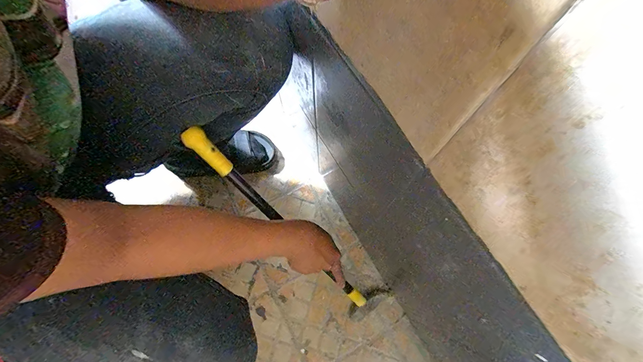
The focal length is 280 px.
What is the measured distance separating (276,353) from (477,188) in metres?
0.623

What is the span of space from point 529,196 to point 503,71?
0.223 ft

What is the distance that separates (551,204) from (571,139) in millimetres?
40

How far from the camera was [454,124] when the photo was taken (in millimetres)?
176

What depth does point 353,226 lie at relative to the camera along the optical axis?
2.322 feet

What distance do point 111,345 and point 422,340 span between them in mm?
585

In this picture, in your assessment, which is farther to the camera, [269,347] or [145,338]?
[269,347]

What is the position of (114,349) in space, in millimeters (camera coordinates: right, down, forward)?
(-240, 195, 324)

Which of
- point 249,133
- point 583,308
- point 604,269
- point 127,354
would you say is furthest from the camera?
point 249,133

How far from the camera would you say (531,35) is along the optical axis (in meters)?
0.109

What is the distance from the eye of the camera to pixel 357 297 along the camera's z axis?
0.614 metres

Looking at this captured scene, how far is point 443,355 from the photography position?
2.018 feet

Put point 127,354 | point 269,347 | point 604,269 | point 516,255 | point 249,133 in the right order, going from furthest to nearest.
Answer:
point 249,133
point 269,347
point 127,354
point 516,255
point 604,269

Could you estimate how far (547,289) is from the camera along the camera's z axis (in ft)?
0.570

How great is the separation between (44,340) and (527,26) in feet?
1.424

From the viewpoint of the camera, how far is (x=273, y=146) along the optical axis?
761mm

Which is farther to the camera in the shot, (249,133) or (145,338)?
(249,133)

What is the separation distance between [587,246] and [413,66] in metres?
0.133

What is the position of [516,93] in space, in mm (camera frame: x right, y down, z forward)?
(89, -40, 128)

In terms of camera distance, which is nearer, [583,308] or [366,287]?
[583,308]

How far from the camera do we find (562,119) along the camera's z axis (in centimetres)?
11.4

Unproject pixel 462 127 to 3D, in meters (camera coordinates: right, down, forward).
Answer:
(0.086, -0.033, 0.171)

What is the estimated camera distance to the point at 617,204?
0.114 m
